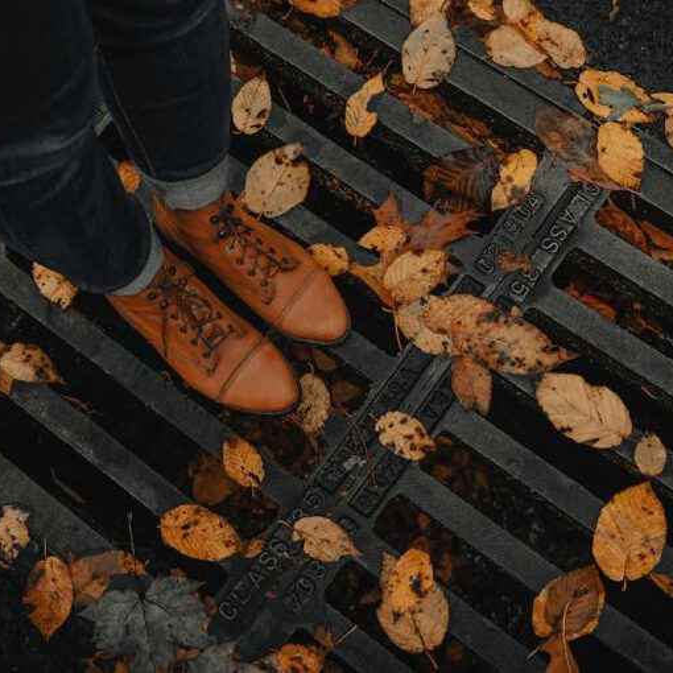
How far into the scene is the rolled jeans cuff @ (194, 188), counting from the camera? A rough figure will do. 37 inches
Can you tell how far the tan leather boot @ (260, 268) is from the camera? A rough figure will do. 40 inches
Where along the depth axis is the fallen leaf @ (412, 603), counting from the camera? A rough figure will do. 38 inches
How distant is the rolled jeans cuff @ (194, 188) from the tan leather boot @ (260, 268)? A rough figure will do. 5 inches
